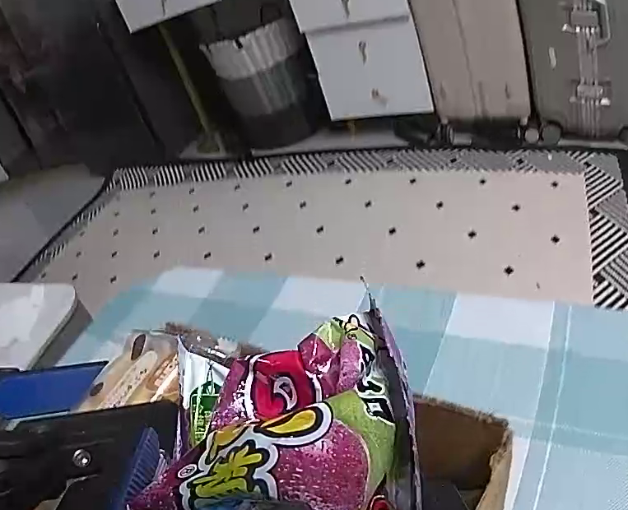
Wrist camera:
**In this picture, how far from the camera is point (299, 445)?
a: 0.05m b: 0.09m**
b: 0.09m

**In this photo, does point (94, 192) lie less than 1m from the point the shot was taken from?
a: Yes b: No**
b: No

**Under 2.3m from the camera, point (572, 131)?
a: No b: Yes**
b: Yes

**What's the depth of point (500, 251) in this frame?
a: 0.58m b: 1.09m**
b: 1.09m

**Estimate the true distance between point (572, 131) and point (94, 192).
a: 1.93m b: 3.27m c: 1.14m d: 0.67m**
a: 1.93m

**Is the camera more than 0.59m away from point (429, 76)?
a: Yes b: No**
a: Yes

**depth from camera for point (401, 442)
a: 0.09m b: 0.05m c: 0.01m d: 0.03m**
a: 0.09m

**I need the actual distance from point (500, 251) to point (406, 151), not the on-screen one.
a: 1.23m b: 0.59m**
b: 0.59m

